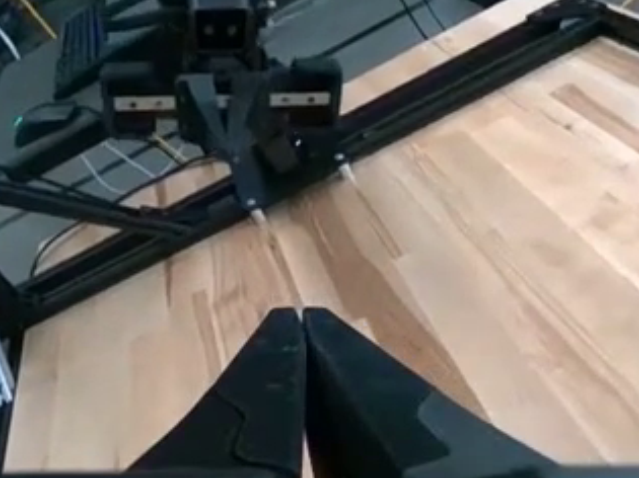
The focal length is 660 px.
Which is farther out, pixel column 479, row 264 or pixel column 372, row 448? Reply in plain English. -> Pixel column 479, row 264, I'd say.
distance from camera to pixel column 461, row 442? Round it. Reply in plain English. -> Close to 6 centimetres.
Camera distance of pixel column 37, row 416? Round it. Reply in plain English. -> That's 61 centimetres.
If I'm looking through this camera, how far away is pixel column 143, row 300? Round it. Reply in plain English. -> Depth: 69 centimetres.
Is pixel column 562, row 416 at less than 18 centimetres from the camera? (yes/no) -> no
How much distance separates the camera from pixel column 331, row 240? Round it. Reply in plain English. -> The camera is 65 centimetres from pixel column 331, row 240.
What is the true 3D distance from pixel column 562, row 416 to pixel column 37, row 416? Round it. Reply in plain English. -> The distance is about 47 centimetres.
